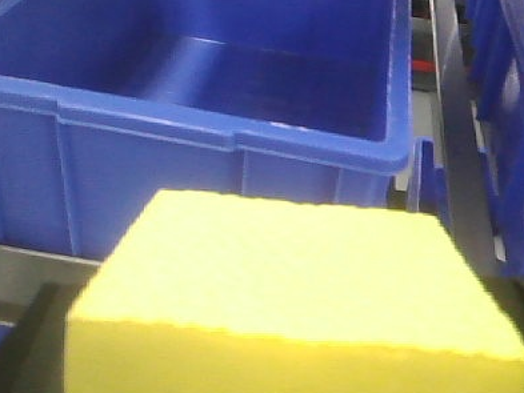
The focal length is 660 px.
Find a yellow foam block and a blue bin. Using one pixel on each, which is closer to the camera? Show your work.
Yellow foam block: at (292, 348), depth: about 7.5 cm
Blue bin: at (194, 48), depth: about 85.8 cm
Depths: 7.5 < 85.8
Answer: yellow foam block
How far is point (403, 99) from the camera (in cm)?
46.3
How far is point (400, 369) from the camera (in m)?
0.08
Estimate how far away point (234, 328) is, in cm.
7.4
